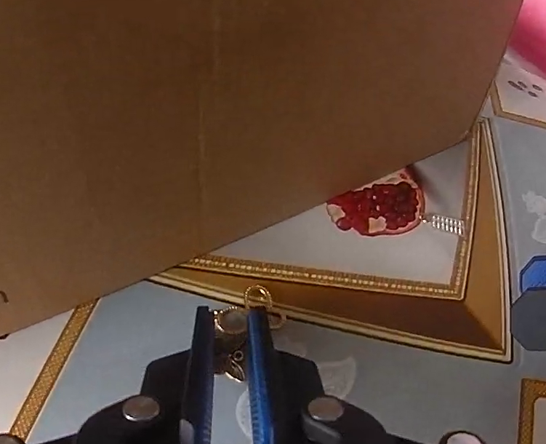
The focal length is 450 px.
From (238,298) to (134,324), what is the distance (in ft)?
0.109

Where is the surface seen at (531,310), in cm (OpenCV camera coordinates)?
(7.3, 2.5, 10.9)

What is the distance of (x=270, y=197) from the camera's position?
0.141 metres

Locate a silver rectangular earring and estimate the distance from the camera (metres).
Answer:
(447, 224), 0.162 metres

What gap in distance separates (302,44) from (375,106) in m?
0.044

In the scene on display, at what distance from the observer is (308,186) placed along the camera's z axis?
0.149m

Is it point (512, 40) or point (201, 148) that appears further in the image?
point (512, 40)

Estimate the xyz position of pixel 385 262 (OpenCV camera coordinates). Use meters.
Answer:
(0.039, 0.014, 0.149)

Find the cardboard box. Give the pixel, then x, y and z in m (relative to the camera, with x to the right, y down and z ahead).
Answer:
[77, 106], at (-0.038, -0.023, 0.080)

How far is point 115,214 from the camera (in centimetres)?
10.8

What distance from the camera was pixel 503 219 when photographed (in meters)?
0.167

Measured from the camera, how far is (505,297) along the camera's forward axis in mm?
143

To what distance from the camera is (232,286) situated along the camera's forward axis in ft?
0.455

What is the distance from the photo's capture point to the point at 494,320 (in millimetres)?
137

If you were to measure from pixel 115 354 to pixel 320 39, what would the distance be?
0.103 meters

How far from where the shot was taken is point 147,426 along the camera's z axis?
0.072m

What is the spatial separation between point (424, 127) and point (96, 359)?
0.464ft

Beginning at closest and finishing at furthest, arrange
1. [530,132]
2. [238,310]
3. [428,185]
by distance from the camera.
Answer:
[238,310], [428,185], [530,132]

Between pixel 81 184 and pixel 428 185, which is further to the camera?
pixel 428 185

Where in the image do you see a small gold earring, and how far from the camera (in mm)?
(233, 324), 120 mm
